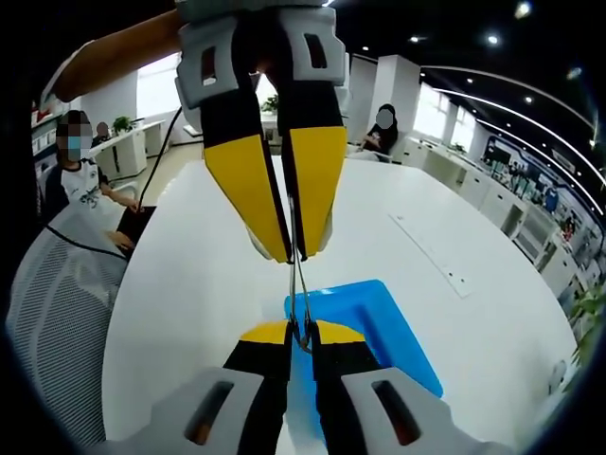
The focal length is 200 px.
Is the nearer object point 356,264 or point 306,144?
point 306,144

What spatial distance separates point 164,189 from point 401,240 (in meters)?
2.605

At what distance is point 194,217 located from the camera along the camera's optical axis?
1.236 ft

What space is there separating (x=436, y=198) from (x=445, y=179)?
2.572 meters

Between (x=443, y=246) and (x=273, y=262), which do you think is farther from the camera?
(x=443, y=246)

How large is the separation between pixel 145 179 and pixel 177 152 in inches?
56.57

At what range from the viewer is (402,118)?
11.432 feet

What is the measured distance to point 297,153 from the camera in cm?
6.4

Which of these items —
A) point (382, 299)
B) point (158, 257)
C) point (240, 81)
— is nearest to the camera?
point (240, 81)

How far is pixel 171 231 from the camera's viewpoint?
1.091ft

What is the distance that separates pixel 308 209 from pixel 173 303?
0.254 metres

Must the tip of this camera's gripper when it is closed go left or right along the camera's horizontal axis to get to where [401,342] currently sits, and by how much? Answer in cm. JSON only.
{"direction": "right", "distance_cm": 10.3}

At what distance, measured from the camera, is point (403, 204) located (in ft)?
1.785

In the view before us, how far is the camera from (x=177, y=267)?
267mm

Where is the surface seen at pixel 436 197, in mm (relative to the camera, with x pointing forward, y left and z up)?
(656, -517, 134)

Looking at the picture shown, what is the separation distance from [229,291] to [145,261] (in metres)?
0.174

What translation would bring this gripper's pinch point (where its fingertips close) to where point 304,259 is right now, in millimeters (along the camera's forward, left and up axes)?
(-50, 4, 51)

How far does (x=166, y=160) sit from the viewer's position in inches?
113.23

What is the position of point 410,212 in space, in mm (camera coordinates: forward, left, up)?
(505, -295, 53)

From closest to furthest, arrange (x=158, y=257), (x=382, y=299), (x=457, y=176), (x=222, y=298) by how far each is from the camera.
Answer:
(x=382, y=299) → (x=222, y=298) → (x=158, y=257) → (x=457, y=176)

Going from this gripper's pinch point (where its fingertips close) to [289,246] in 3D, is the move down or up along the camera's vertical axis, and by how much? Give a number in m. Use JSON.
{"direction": "up", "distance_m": 0.056}

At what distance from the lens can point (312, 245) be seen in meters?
0.072

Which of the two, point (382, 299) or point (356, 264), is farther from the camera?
point (356, 264)

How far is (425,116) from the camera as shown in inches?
151.47

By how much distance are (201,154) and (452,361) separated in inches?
155.23

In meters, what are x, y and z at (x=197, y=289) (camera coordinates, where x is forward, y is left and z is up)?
(0.244, 0.150, -0.081)

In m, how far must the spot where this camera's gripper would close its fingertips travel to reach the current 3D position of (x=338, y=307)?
0.123
